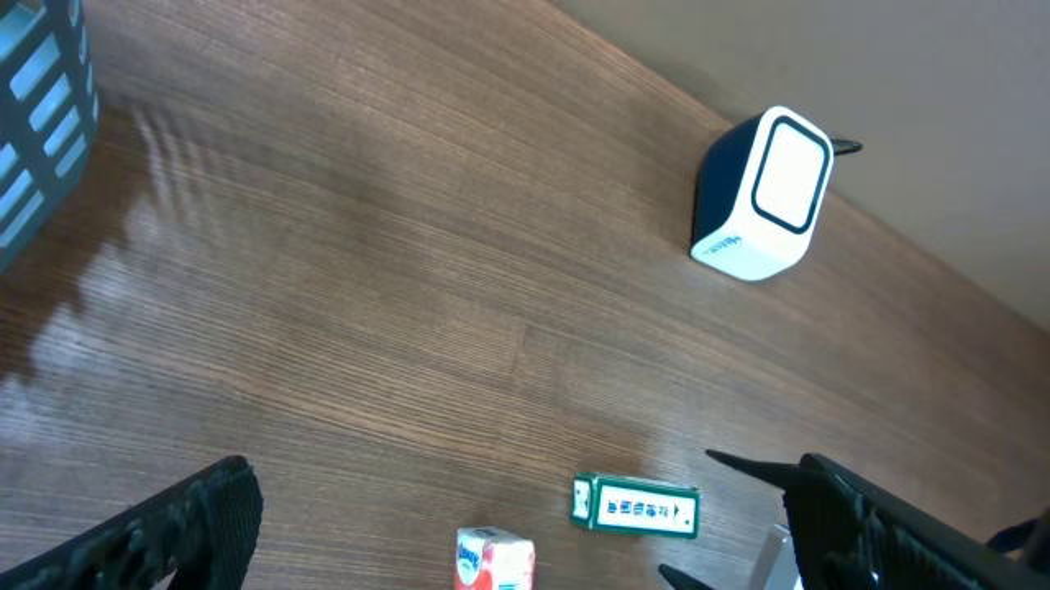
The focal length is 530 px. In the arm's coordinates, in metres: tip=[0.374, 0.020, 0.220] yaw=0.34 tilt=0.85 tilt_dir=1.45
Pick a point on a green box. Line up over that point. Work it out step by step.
Green box: at (625, 505)
Going straight down, the gripper lands at: (333, 458)
Error right in the image ≈ 0.183 m
Error up in the image ≈ -0.030 m
Image right, in the arm's axes = (cos(yaw), sin(yaw)) = (cos(0.34), sin(0.34)) = (0.943, 0.333)
Image up, in the arm's axes = (-sin(yaw), cos(yaw)) = (-0.333, 0.943)
Move = error right × image right + error up × image up = 0.183 × (0.943, 0.333) + (-0.030) × (-0.333, 0.943) = (0.183, 0.033) m
Target = tip + move = (0.374, 0.020) + (0.183, 0.033) = (0.557, 0.053) m
Length of the move = √(0.183² + 0.033²) = 0.186 m
Lined up before moving (within 0.02 m)? 0.186 ≥ 0.02, so no
